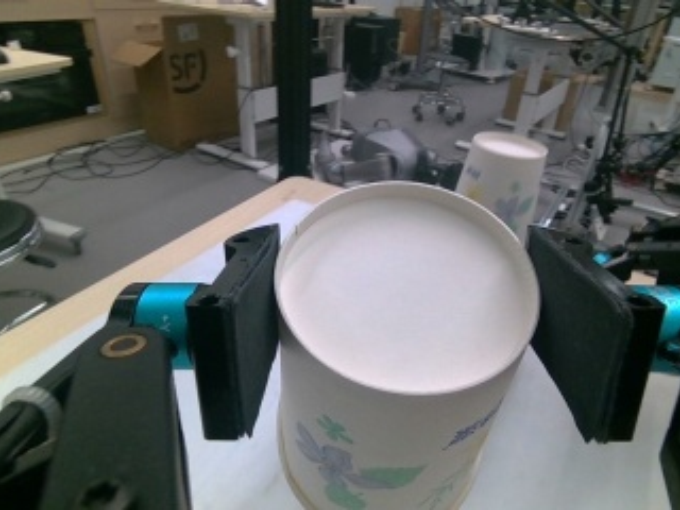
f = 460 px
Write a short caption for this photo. A robot gripper closes around an upside-down paper cup on a table in a cluttered workspace.
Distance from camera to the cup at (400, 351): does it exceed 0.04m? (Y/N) Y
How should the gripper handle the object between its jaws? It should squeeze gently, since a paper cup can easily be crushed.
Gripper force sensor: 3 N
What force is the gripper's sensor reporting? The gripper's force sensor is reporting 3 N.
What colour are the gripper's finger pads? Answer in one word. Black
